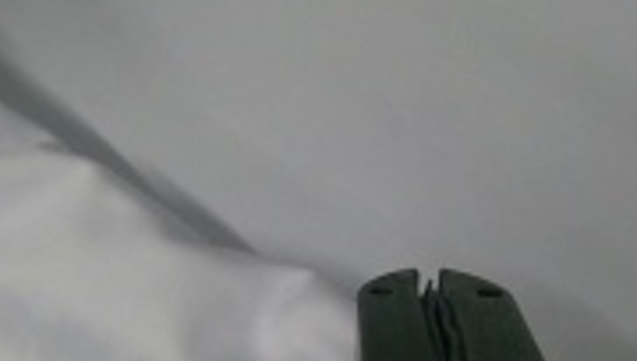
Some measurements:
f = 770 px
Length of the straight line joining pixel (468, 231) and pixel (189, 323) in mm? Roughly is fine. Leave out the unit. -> 54
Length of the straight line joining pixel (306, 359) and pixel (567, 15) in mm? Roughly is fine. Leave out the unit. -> 93
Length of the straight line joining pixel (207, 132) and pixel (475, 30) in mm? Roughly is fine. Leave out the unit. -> 63
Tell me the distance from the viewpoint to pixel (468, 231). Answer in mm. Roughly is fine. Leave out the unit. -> 144
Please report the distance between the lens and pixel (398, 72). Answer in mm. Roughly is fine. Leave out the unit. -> 169
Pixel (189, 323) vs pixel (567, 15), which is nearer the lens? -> pixel (189, 323)
